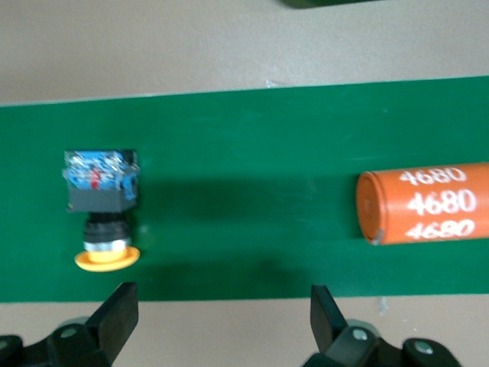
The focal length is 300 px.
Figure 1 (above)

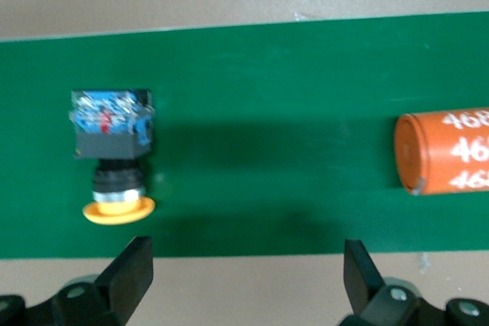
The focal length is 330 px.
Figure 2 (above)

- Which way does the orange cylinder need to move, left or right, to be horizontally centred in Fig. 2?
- left
